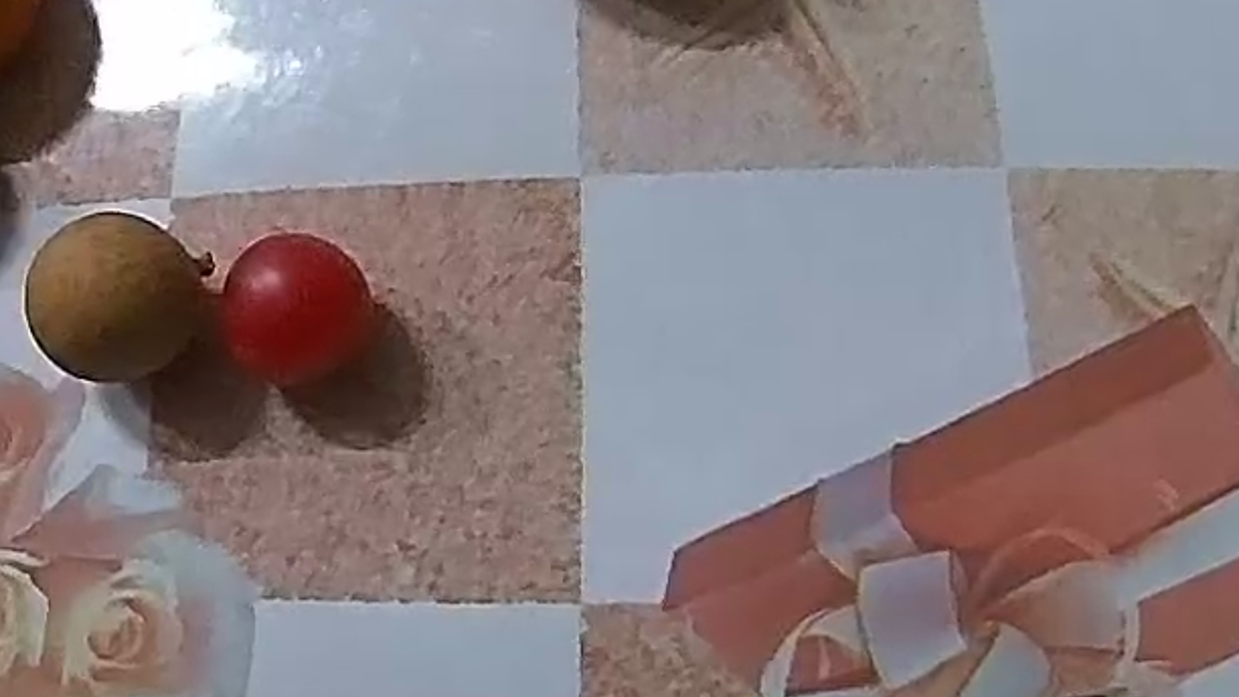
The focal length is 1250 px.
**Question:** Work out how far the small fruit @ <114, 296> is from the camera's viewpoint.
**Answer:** roughly 6.7 inches

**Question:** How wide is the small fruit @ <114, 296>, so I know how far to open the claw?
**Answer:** roughly 1.0 inches

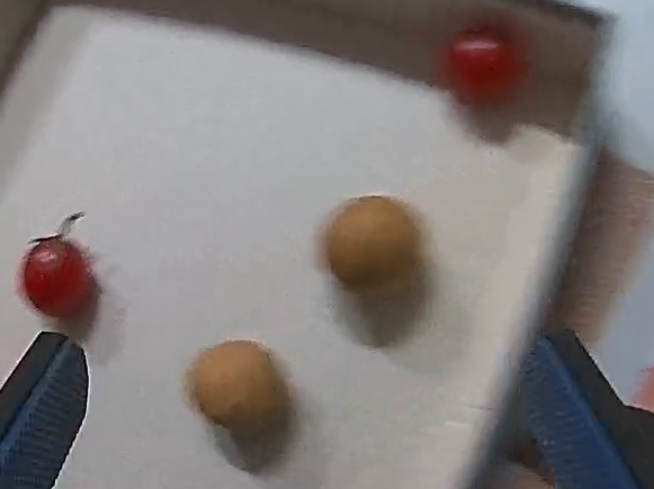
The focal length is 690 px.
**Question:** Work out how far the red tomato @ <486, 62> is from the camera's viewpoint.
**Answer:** roughly 7.1 inches

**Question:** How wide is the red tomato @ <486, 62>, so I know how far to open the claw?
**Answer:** roughly 0.9 inches

